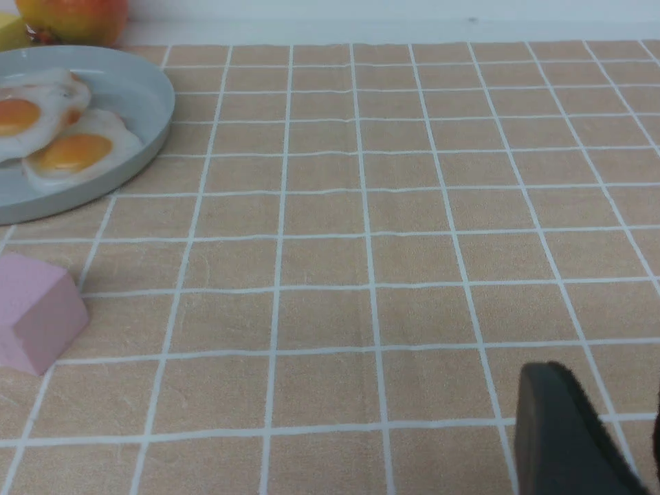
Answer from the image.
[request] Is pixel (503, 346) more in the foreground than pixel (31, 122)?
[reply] yes
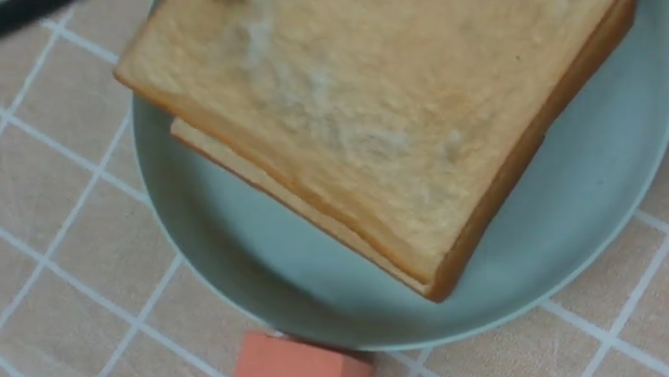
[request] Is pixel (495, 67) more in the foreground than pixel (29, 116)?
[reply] yes
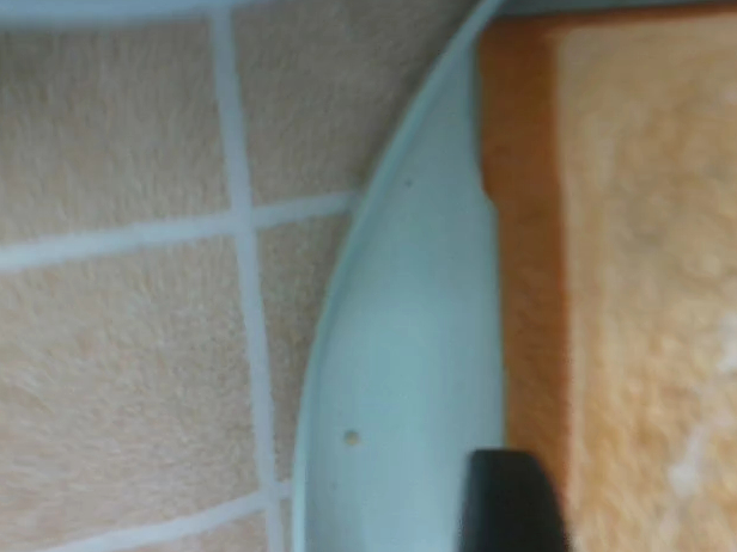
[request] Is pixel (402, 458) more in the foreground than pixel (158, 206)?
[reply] no
